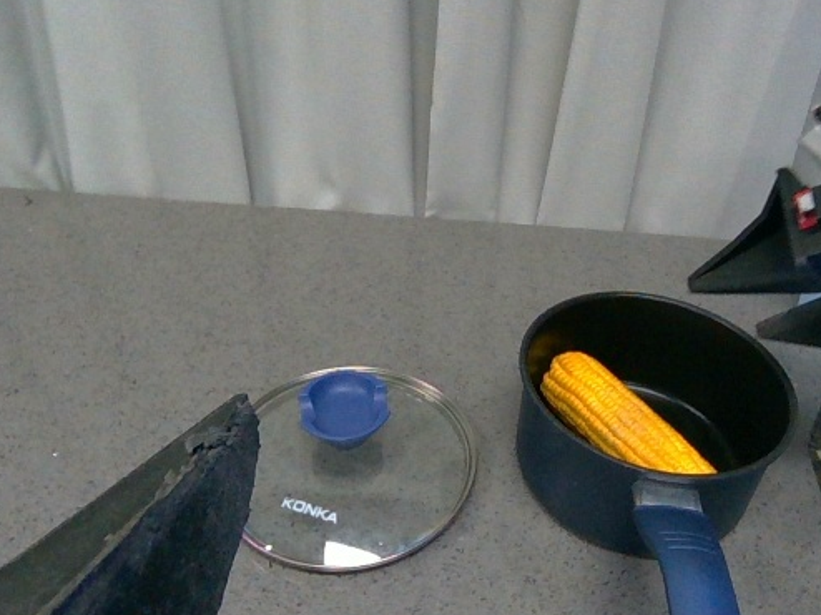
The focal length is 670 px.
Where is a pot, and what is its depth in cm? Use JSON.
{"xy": [718, 386], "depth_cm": 46.5}
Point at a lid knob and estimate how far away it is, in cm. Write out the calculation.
Pixel: (344, 411)
Edges: (302, 413), (388, 406)
Apparent span = √((388 - 302)² + (413 - 406)²) = 86 px
Actual span ≈ 5.3 cm
Depth = focal length · actual span / apparent span = 670 · 5.3 / 86 = 41.3 cm
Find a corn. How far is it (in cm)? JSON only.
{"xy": [589, 396], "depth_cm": 43.2}
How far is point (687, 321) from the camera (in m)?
0.465
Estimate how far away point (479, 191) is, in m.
0.719
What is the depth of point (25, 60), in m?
0.675
